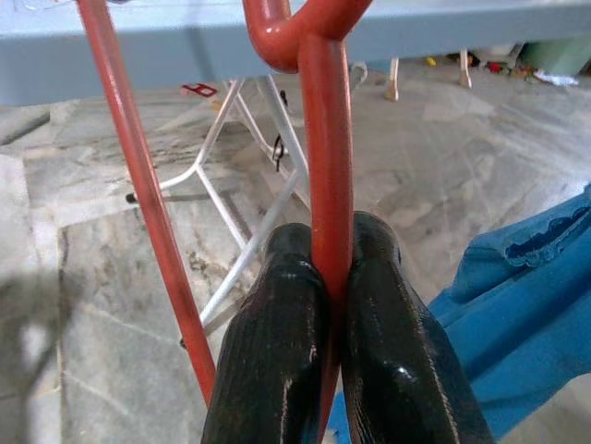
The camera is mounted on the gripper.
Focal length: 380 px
Is the spot at pixel column 38, row 51 farther from the camera than the spot at pixel column 10, row 195? Answer yes or no.

no

From where this photo was taken, how far away is the spot at pixel column 70, row 240? I need it in inches. Use a full sentence.

The spot at pixel column 70, row 240 is at a depth of 39.9 inches.

How far is the spot at pixel column 63, row 67 from the spot at pixel column 88, row 412? I need it in inches. Use a full sentence.

The segment joining the spot at pixel column 63, row 67 and the spot at pixel column 88, row 412 has a length of 30.5 inches.

Taking depth into account, what's the distance between the spot at pixel column 393, row 39 and the spot at pixel column 70, row 240? I need it in inches. Reply in plain English.

Straight-line distance, the spot at pixel column 393, row 39 to the spot at pixel column 70, row 240: 39.8 inches.

How far does the camera sit from the spot at pixel column 88, row 412? I need it in inches. Use a full sentence.

The camera is separated from the spot at pixel column 88, row 412 by 29.7 inches.

How far apart, point to point, are the spot at pixel column 10, row 195 and the spot at pixel column 377, row 247? I need it in inches. Reply in plain English.

Straight-line distance, the spot at pixel column 10, row 195 to the spot at pixel column 377, row 247: 53.0 inches.

Let me know the depth of the spot at pixel column 63, row 67. I need it in inches. Use a full sentence.

The spot at pixel column 63, row 67 appears at a camera distance of 8.5 inches.

